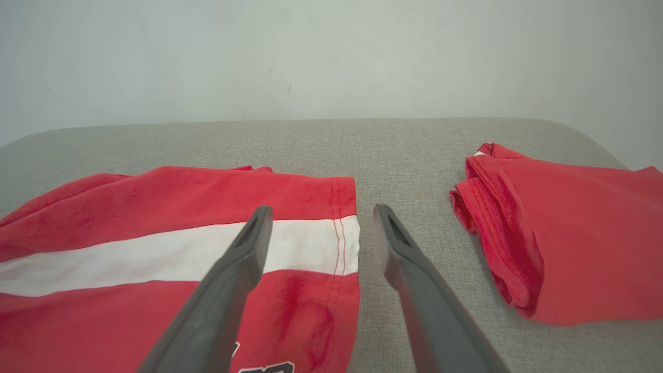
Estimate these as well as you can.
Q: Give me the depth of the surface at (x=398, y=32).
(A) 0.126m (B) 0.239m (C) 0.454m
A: C
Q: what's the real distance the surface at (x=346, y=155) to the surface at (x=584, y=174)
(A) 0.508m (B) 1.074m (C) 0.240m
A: C
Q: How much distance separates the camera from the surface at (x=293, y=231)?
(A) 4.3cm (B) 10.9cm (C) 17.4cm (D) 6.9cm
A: C
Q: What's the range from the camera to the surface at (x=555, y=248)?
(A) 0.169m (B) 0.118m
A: A
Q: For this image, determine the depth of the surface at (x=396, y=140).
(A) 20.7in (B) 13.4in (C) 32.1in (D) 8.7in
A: B
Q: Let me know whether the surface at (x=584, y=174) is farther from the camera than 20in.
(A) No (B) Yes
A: A
